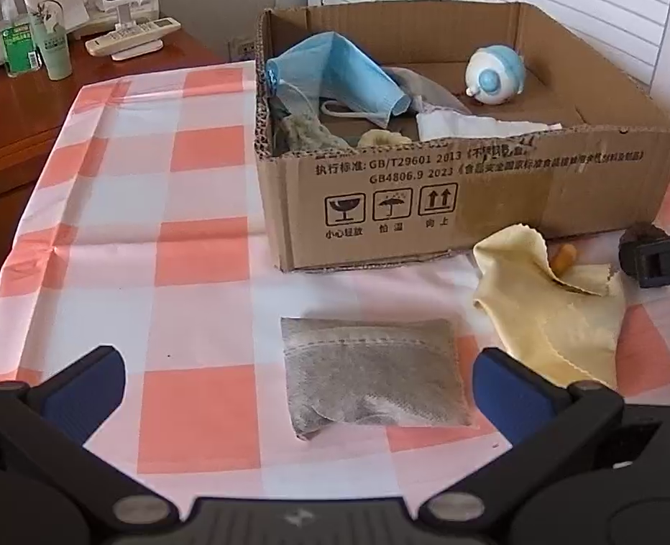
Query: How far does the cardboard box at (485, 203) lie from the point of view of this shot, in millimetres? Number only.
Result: 280
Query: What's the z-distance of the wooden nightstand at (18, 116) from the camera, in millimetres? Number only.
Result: 552
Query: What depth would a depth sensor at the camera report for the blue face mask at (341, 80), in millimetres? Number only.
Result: 385
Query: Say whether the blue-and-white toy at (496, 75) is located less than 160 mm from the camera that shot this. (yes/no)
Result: no
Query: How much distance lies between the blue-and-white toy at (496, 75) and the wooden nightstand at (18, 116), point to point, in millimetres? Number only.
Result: 540
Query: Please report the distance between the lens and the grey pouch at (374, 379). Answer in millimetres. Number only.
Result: 229
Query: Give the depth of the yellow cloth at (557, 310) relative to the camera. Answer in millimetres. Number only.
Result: 255
